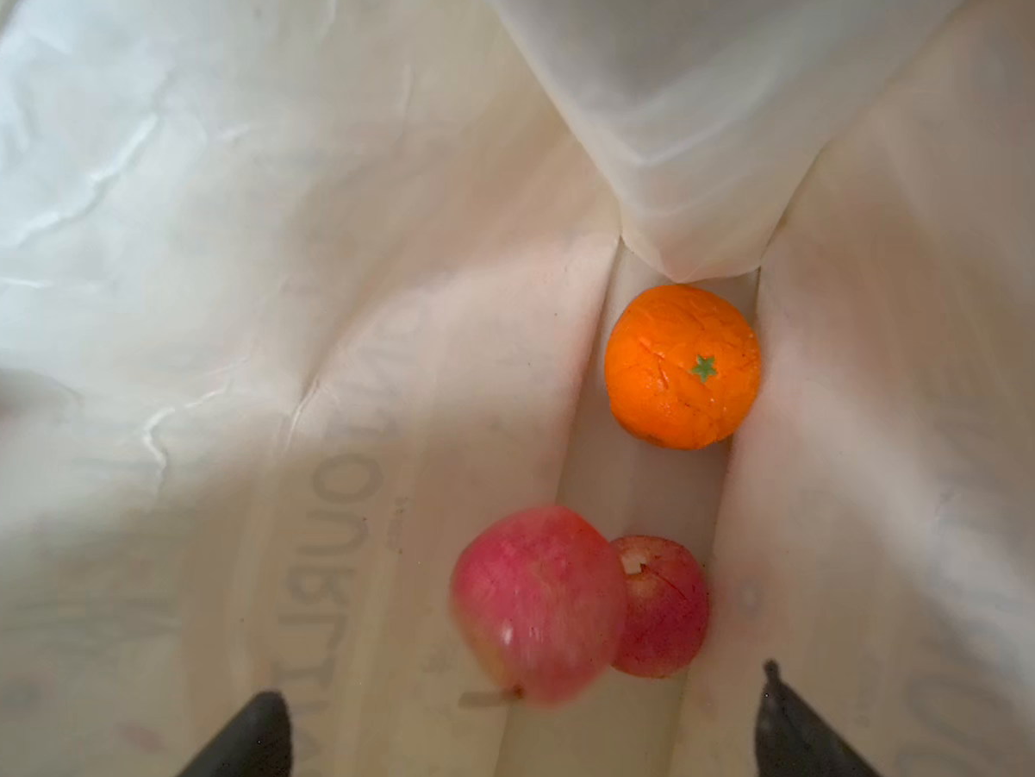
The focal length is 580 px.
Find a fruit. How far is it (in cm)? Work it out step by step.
Location: (680, 366)
Opposite edges: (608, 345), (757, 391)
Apparent size = sqrt((757 - 608)^2 + (391 - 345)^2) = 156 px
Physical size ≈ 6.1 cm
Distance = focal length * physical size / apparent size = 580 * 6.1 / 156 = 22.7 cm
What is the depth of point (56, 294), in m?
0.110
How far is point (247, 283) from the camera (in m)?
0.134
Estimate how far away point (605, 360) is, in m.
0.251
